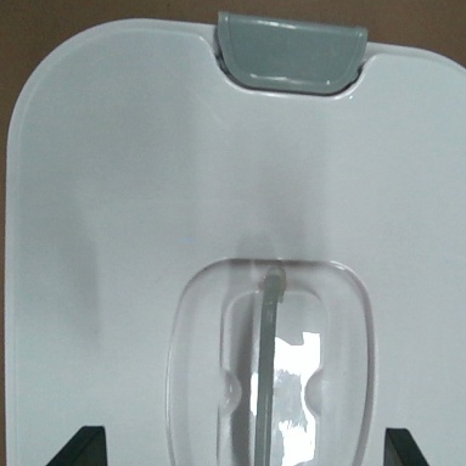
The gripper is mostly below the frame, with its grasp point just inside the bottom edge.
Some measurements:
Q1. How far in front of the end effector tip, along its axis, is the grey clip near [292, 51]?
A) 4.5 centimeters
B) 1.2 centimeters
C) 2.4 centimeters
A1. A)

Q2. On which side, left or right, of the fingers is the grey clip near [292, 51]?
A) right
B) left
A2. A)

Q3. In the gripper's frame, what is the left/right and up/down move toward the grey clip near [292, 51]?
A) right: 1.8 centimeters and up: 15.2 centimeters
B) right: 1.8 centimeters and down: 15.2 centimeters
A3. A)

